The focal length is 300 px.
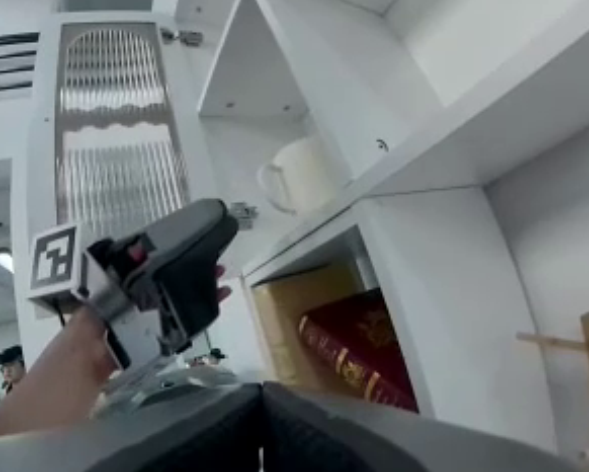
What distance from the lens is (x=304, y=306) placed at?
16.83 inches

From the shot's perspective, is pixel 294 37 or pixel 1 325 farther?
pixel 1 325

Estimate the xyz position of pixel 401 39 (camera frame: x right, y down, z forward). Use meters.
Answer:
(0.169, -0.299, 0.415)

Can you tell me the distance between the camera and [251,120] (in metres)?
0.59

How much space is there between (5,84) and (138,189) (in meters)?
2.44

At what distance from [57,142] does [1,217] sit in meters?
2.79

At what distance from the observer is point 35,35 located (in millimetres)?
1712

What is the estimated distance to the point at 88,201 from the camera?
1.289 ft

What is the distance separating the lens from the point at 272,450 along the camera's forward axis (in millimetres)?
94

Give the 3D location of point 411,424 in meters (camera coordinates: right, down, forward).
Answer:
(0.033, 0.052, 0.075)

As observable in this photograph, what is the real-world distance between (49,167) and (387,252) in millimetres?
483

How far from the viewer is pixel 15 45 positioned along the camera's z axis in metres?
1.64

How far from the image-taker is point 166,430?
67mm

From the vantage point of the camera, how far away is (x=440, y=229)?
272mm

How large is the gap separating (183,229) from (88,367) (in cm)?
14.3

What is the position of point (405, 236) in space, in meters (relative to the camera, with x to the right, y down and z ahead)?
(0.091, 0.000, 0.246)

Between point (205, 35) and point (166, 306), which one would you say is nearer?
point (166, 306)

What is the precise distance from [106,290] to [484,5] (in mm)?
518

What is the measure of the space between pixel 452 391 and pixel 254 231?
1.212 feet

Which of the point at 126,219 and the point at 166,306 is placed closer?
the point at 166,306

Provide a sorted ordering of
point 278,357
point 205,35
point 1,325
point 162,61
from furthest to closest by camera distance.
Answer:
point 1,325 → point 205,35 → point 162,61 → point 278,357

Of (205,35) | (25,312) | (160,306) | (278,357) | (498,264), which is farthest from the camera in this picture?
(25,312)

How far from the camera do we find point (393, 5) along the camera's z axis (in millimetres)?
405
